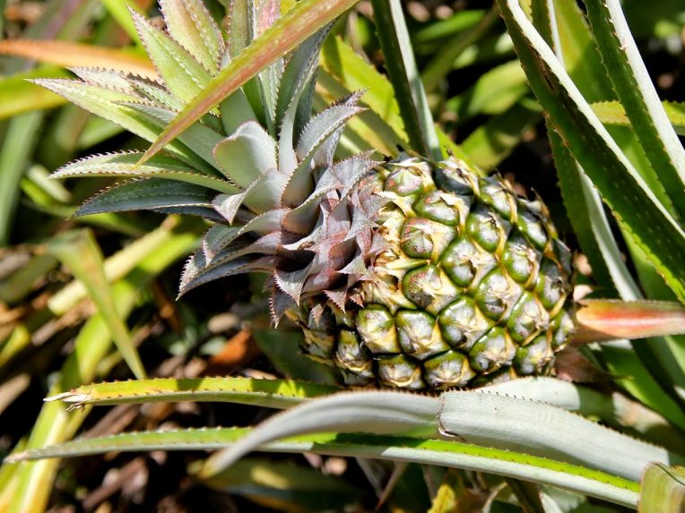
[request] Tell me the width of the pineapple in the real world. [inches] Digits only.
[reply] 4.2
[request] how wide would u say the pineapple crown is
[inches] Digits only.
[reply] 5.7
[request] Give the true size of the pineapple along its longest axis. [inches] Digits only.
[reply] 10.8
